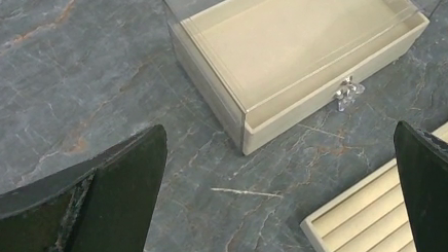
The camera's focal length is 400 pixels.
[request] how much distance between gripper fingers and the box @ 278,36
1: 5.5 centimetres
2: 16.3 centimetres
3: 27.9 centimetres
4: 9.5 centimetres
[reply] 3
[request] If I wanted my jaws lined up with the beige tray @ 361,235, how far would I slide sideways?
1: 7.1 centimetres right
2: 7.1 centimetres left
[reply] 1
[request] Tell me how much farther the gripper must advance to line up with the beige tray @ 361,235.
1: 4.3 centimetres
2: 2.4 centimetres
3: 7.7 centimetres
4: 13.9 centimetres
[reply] 1
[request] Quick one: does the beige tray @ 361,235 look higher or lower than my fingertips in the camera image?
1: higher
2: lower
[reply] 2
